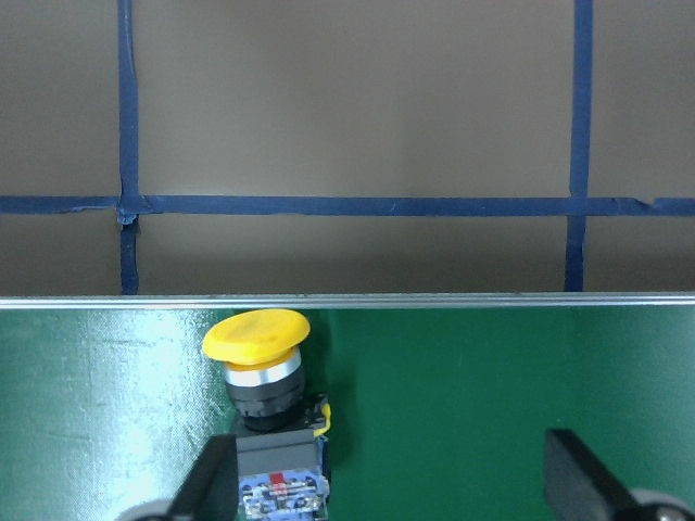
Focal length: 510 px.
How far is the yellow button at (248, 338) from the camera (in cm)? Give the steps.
True size: about 4.3 cm
Edge pixels: (203, 348), (310, 326)
Size in pixels = sqrt((310 - 203)^2 + (348 - 326)^2) = 109 px
Depth = focal length * true size / size in pixels = 510 * 4.3 / 109 = 20.1 cm
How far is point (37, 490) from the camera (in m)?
0.21
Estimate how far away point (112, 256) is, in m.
0.28
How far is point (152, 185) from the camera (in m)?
0.27
